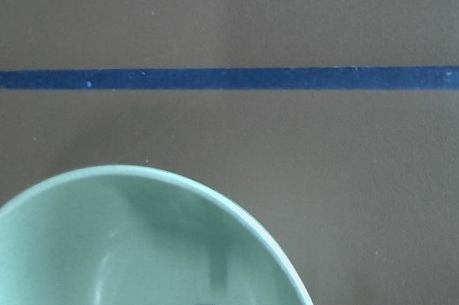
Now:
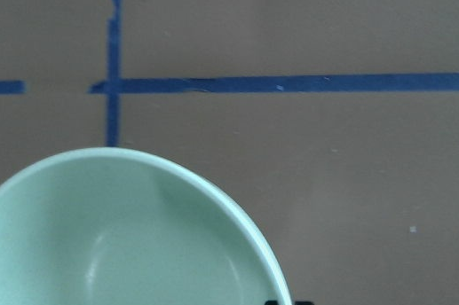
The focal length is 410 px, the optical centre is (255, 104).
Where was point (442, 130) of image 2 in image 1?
[271, 136]
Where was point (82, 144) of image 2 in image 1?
out of view
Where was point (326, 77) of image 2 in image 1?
[142, 71]
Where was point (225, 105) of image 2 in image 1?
[23, 105]
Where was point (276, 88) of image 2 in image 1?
[85, 84]
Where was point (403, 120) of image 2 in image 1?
[228, 123]
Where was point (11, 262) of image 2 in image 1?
out of view
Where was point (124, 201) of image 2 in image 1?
out of view
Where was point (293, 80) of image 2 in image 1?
[104, 74]
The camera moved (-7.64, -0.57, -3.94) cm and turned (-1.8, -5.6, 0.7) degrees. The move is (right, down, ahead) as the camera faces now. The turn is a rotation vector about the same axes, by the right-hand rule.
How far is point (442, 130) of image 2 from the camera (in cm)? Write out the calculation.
In image 1: (271, 136)
Lens distortion: small
With the camera's turn undone = (271, 136) rotated by (1.8, 5.6, -0.7) degrees = (312, 123)
Parallax in x = 312 - 442 = -130 px
Pixels from centre = 312 - 255 = 57 px
Depth = (focal length * move right - pixels from centre * move ahead) / parallax = (410 * (-7.64) - 57 * (-3.94)) / (-130) = (-3132.4 - (-224.58)) / (-130) = -2907.82 / (-130) = 22.4 cm
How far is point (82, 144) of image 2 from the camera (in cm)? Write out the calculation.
In image 1: out of view, so can't triangulate
Depth by eye ≈ 27.8 cm
